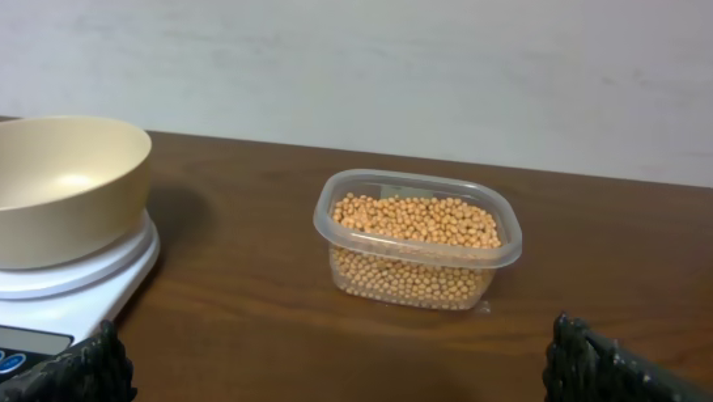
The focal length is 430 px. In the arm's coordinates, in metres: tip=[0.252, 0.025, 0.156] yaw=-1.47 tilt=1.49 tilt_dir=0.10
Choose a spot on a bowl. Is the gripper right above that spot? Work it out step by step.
Bowl: pixel (33, 185)
Going straight down, the gripper lands: below the image
Gap right in the image ≈ -0.268 m
Gap up in the image ≈ 0.278 m
Image right, in the arm's axes = (cos(yaw), sin(yaw)) = (cos(-1.47), sin(-1.47)) = (0.101, -0.995)
Image up, in the arm's axes = (-sin(yaw), cos(yaw)) = (0.995, 0.101)
Move = gap right × image right + gap up × image up = -0.268 × (0.101, -0.995) + 0.278 × (0.995, 0.101) = (0.250, 0.295) m
Target = tip + move = (0.252, 0.025) + (0.250, 0.295) = (0.502, 0.320) m
Length of the move = √(0.250² + 0.295²) = 0.387 m
Lined up (within 0.02 m)? 0.387 ≥ 0.02, so no
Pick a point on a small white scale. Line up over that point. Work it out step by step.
Small white scale: pixel (0, 317)
Going straight down, the gripper lands: below the image
Gap right in the image ≈ -0.225 m
Gap up in the image ≈ 0.152 m
Image right, in the arm's axes = (cos(yaw), sin(yaw)) = (cos(-1.47), sin(-1.47)) = (0.101, -0.995)
Image up, in the arm's axes = (-sin(yaw), cos(yaw)) = (0.995, 0.101)
Move = gap right × image right + gap up × image up = -0.225 × (0.101, -0.995) + 0.152 × (0.995, 0.101) = (0.129, 0.239) m
Target = tip + move = (0.252, 0.025) + (0.129, 0.239) = (0.381, 0.264) m
Length of the move = √(0.129² + 0.239²) = 0.272 m
Lined up before moving (within 0.02 m)? 0.272 ≥ 0.02, so no
